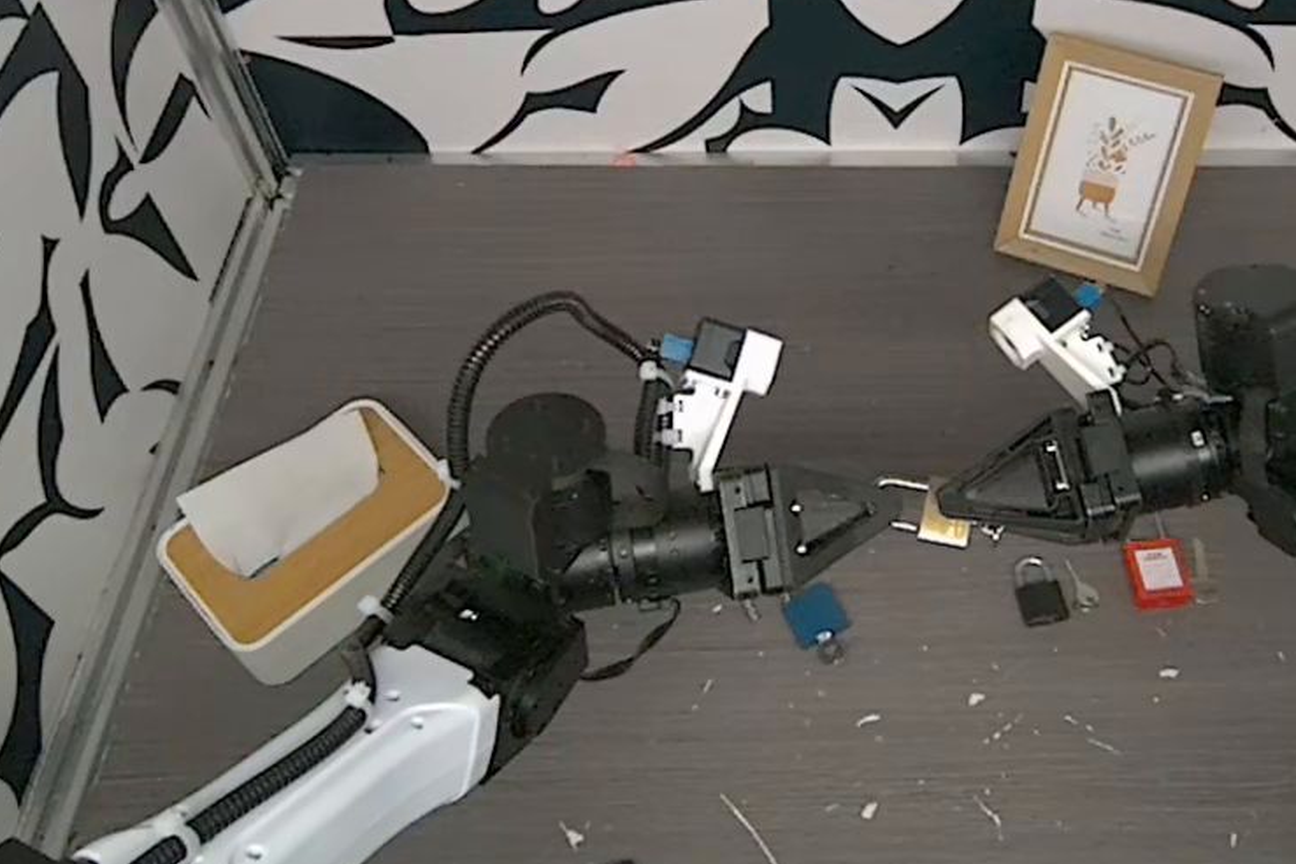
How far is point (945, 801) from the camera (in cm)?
87.0
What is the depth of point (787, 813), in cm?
86.6
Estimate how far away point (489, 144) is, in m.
1.270
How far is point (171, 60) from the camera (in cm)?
115.0
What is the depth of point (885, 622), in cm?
94.5
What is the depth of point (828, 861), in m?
0.851
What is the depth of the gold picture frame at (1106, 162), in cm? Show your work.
Edges: (1016, 139), (1195, 186)
True size ≈ 15.1 cm
Size in pixels = √((1195 - 1016)² + (186 - 139)²) = 185 px
Focal length ≈ 1330 px
Depth = focal length × true size / size in pixels = 1330 × 15.1 / 185 = 108.6 cm
